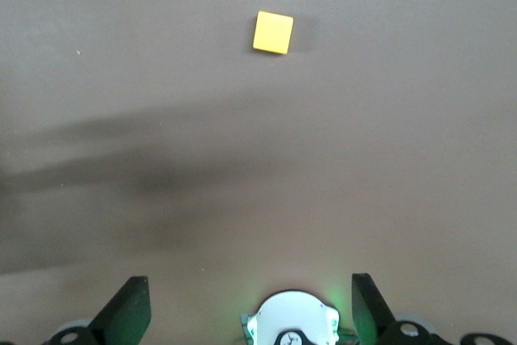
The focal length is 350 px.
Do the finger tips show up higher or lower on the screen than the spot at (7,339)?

higher

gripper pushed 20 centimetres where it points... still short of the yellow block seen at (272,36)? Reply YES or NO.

YES

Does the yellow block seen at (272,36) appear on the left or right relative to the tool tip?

right

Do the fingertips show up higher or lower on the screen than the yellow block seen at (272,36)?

lower

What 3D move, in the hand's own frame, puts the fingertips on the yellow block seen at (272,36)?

1.3 centimetres to the right, 19.0 centimetres up and 35.8 centimetres forward

